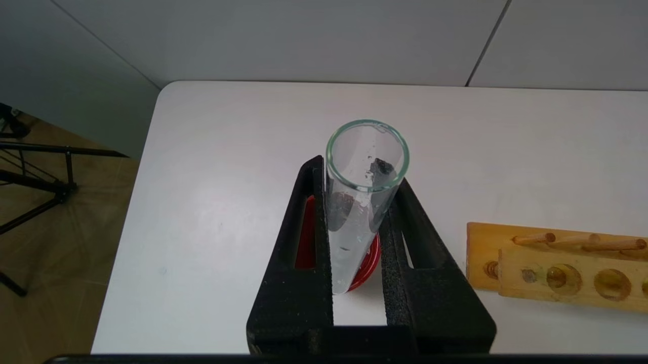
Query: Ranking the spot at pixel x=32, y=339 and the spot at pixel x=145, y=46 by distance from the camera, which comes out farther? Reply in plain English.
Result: Probably the spot at pixel x=32, y=339.
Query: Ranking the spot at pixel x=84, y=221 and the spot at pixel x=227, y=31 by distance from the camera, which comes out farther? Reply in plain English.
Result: Probably the spot at pixel x=84, y=221.
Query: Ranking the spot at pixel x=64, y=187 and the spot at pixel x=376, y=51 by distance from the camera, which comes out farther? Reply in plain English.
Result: Probably the spot at pixel x=64, y=187.
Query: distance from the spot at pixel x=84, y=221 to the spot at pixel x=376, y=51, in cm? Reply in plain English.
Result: The distance is about 143.6 cm.
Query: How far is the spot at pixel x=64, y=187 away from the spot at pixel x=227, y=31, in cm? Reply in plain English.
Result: roughly 137.1 cm
